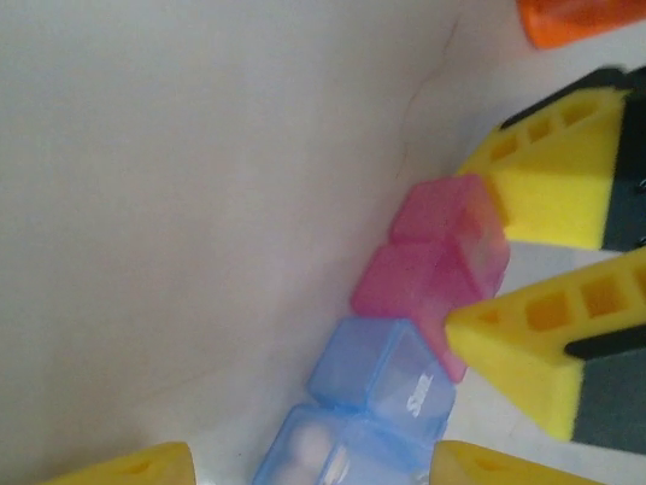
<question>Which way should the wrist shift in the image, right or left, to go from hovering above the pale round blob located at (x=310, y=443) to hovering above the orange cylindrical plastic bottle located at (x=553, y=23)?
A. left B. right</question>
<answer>B. right</answer>
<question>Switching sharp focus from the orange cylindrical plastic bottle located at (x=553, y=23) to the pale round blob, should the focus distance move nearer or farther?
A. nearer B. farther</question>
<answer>A. nearer</answer>
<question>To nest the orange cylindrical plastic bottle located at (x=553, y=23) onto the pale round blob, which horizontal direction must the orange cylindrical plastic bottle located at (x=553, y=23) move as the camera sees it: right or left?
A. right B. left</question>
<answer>B. left</answer>
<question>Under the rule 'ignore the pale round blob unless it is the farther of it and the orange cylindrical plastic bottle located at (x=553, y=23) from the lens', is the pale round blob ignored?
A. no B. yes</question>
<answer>B. yes</answer>
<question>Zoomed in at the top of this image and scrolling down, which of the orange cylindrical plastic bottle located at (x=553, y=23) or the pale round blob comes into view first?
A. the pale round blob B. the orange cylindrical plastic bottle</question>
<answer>B. the orange cylindrical plastic bottle</answer>
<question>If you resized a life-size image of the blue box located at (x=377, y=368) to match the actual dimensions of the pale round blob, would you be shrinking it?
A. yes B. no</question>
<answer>A. yes</answer>
